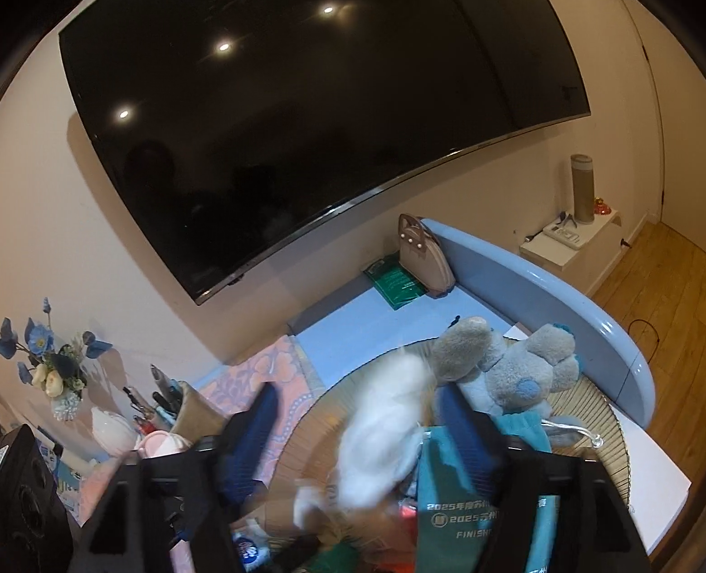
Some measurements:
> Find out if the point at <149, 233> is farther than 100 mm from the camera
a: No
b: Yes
b
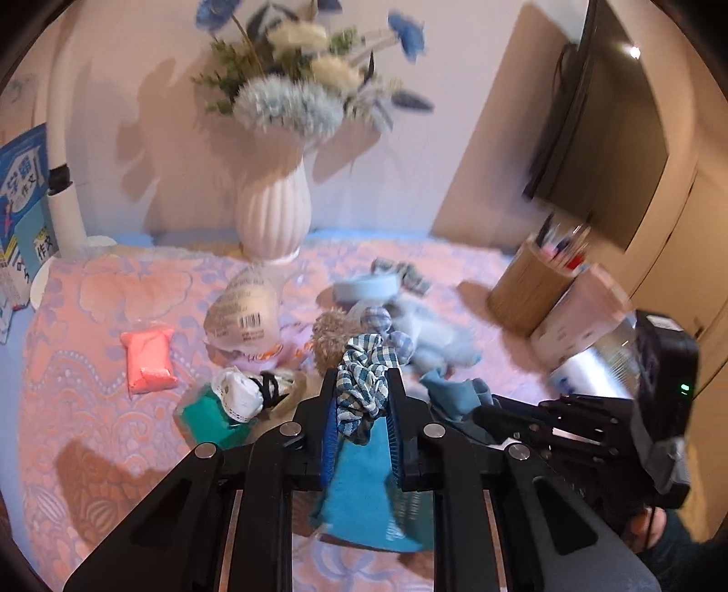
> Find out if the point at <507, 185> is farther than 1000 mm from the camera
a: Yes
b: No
b
